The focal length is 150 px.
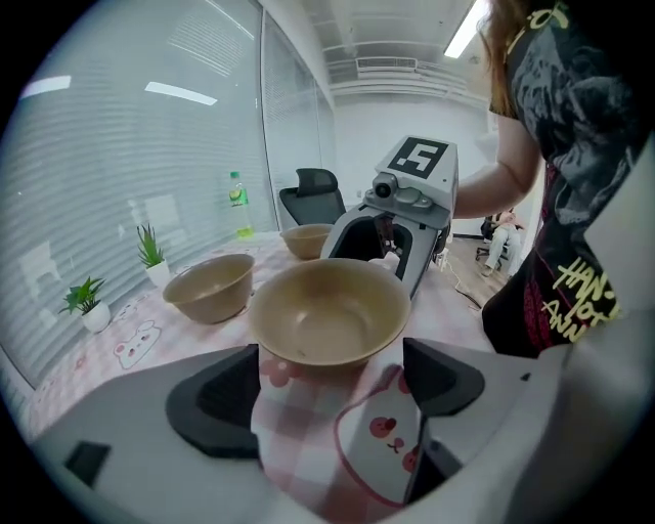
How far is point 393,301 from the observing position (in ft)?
0.362

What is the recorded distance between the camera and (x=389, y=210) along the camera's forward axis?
0.163m

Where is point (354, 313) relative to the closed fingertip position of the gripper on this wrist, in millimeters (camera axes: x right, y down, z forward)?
(13, -6, 26)

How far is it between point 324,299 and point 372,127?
342.1 centimetres

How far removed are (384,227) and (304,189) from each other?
2.703 feet

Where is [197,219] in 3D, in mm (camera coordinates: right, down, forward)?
(-447, -143, 406)

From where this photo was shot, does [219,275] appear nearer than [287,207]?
Yes

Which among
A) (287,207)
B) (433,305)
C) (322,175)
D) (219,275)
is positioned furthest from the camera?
(322,175)

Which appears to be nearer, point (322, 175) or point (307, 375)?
point (307, 375)

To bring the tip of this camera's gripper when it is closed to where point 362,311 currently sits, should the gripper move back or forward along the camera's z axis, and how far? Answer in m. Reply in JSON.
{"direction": "forward", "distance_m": 0.023}

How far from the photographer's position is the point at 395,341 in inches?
5.02

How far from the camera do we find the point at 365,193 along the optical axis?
182 mm

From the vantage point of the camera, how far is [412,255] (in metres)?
0.131

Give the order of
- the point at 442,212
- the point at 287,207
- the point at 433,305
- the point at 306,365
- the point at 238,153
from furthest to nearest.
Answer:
the point at 287,207 > the point at 238,153 > the point at 433,305 > the point at 442,212 > the point at 306,365

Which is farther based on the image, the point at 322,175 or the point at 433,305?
the point at 322,175

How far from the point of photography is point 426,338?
0.123 meters

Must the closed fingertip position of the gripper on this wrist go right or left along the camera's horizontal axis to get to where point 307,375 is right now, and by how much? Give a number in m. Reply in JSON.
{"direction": "left", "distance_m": 0.027}

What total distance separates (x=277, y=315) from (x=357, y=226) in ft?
0.433

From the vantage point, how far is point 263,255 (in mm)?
346

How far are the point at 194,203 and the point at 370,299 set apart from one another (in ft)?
1.946

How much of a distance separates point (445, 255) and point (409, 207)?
1.517 m

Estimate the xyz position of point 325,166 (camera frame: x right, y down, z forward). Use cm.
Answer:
(-7.1, -126.9, 183.3)

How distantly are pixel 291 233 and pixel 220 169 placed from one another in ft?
1.535

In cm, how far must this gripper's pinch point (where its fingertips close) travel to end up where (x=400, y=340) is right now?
6.2

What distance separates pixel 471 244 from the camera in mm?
2713

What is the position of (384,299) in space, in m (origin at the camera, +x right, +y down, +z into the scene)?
(0.043, 0.030, 0.120)

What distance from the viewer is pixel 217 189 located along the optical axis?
0.470m
